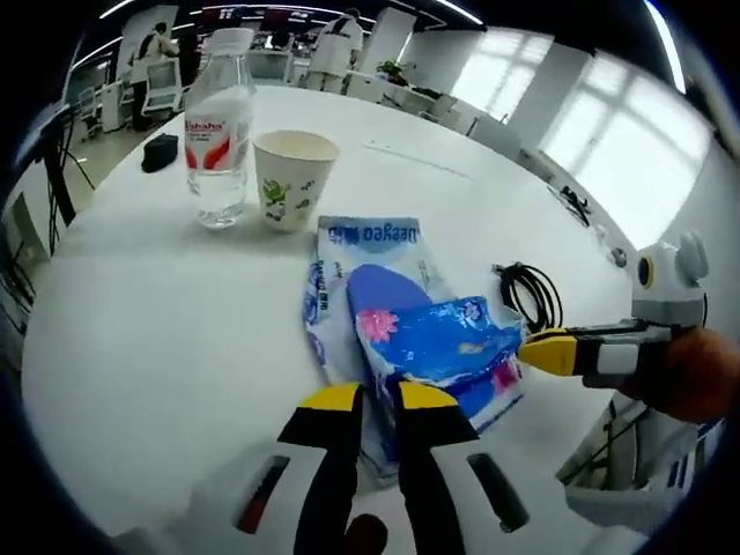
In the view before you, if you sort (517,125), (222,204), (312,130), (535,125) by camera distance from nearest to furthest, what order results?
(222,204), (312,130), (535,125), (517,125)

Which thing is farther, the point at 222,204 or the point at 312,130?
the point at 312,130

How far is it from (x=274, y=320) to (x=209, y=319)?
50 millimetres

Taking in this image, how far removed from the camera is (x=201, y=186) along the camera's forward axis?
15.6cm

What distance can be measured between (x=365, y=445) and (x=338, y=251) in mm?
156

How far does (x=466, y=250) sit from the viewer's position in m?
0.31

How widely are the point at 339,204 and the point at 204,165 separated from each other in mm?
165

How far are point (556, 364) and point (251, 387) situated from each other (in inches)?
8.11

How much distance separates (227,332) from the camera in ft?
0.47

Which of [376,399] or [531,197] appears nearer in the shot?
[376,399]

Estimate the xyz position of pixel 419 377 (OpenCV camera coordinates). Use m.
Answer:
(0.025, 0.062, 0.139)

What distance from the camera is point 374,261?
222 millimetres

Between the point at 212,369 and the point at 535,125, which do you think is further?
the point at 535,125

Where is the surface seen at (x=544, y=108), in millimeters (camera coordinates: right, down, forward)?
(2098, -2115, 1991)

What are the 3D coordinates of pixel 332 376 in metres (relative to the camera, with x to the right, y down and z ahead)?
(-0.029, 0.065, 0.148)

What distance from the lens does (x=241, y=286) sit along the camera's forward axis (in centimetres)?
17.1

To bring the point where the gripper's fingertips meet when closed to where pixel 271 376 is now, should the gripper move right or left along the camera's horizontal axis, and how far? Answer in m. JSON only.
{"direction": "left", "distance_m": 0.066}

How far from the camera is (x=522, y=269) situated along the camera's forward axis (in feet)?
0.99

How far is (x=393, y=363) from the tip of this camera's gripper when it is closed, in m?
0.02

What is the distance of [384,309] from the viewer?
0.19 metres

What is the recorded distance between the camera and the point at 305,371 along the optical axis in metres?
0.15

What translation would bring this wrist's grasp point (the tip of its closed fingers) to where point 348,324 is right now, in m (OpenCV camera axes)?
(-0.019, -0.015, 0.053)

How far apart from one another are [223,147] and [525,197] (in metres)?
0.83

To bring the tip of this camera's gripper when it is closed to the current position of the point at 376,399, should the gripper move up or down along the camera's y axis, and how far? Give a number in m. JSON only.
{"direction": "down", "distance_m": 0.029}

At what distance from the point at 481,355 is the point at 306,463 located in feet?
0.47

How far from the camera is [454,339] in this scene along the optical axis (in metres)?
0.17

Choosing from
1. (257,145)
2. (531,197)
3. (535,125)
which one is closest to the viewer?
(257,145)
